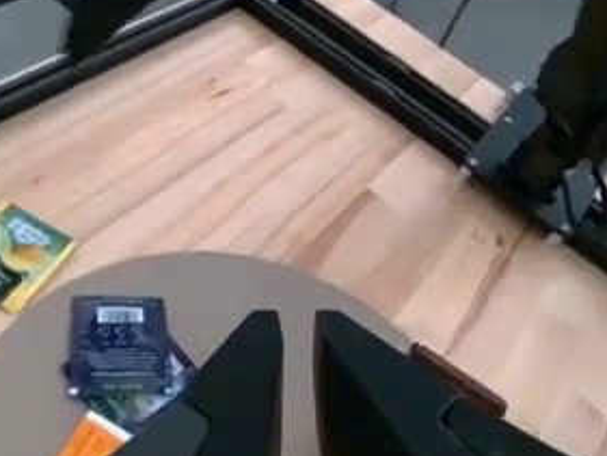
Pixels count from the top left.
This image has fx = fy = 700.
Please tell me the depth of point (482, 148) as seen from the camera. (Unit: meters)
Approximately 0.731 meters.
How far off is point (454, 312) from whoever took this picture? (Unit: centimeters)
Approximately 60.4 centimeters.
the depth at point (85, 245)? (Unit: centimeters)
Approximately 50.4 centimeters.
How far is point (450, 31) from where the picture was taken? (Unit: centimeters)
Approximately 266.8 centimeters.
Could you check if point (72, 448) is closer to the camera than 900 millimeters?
Yes.
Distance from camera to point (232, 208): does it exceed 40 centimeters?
Yes.
